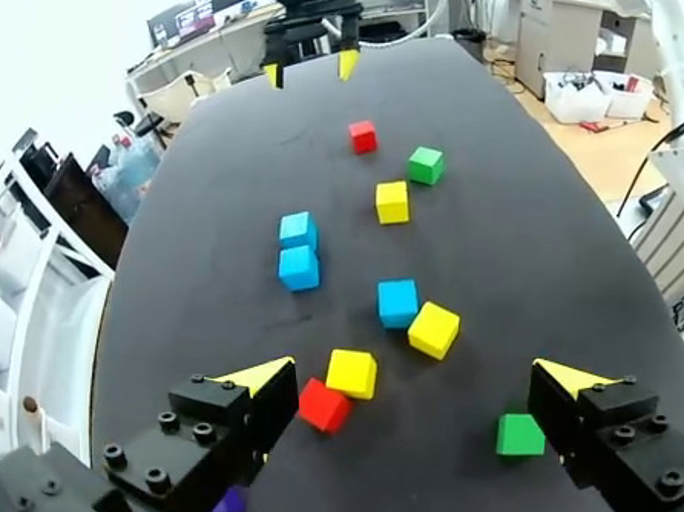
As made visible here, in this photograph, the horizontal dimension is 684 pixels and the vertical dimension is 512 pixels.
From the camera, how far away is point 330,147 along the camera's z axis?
447 millimetres

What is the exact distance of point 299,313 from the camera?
30.6cm

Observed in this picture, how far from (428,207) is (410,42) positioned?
22.20 inches

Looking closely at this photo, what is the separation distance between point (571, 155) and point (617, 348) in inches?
61.76

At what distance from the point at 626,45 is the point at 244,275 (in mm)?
2549

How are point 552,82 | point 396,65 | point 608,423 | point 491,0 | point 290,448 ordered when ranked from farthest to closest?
point 491,0
point 552,82
point 396,65
point 290,448
point 608,423

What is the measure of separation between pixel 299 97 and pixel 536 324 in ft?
1.834

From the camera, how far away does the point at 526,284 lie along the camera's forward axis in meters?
0.260

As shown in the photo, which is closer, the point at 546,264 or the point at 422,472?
the point at 422,472

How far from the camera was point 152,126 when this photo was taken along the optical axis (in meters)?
1.843

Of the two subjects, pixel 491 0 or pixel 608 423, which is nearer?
pixel 608 423

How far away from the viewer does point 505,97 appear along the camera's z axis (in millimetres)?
437

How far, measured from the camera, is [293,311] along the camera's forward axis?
1.012 feet

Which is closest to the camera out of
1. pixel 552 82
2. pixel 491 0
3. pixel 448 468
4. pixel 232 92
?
pixel 448 468

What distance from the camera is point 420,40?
64.4 cm

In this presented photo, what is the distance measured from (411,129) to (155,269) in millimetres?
413

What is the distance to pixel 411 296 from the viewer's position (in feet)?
0.830

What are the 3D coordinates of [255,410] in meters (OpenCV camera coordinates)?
(-0.025, 0.041, 0.080)

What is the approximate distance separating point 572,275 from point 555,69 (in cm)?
194.6

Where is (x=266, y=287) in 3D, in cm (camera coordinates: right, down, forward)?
(-8.1, 3.3, 33.3)

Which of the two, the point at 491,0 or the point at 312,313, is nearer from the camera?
the point at 312,313

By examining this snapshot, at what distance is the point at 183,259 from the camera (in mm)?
394

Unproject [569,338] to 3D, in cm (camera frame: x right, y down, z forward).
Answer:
(19.0, 7.4, 21.9)
